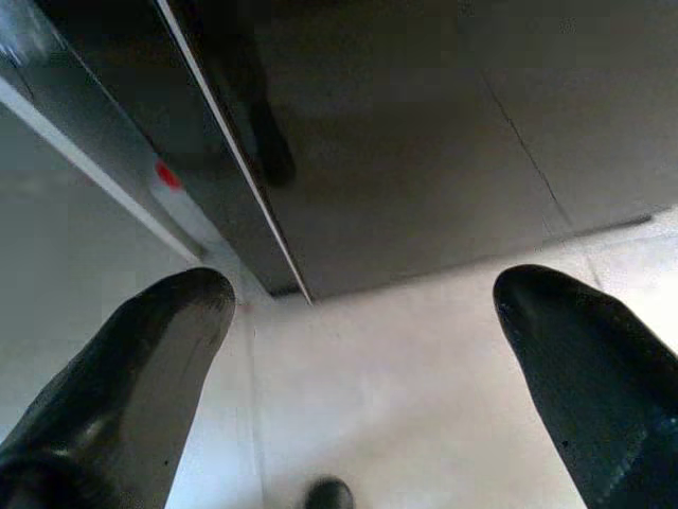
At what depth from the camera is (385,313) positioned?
0.712 m

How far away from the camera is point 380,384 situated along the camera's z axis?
0.675 meters

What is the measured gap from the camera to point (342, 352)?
27.37 inches

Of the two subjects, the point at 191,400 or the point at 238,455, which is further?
the point at 238,455

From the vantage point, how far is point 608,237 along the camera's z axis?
2.417ft

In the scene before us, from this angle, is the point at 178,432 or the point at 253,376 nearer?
the point at 178,432

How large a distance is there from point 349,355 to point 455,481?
0.239m

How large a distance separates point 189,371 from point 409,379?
0.641m

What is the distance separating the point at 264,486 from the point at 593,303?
0.675 meters

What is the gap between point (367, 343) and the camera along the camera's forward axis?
69.7 cm

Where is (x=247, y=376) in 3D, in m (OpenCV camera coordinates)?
(-0.149, 0.206, 0.691)

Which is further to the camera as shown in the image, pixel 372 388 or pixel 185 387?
pixel 372 388

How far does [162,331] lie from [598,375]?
7.1 centimetres

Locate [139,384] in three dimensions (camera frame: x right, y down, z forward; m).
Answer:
(-0.029, 0.020, 0.062)

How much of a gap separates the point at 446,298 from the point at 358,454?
0.924 feet

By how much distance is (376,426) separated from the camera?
654 millimetres

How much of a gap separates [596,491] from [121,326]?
3.18 inches

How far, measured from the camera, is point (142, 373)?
0.064m

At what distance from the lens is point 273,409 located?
2.202 feet

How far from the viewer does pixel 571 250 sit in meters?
0.735

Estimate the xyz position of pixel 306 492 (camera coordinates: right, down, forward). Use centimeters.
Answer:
(-4.8, 35.6, 62.4)
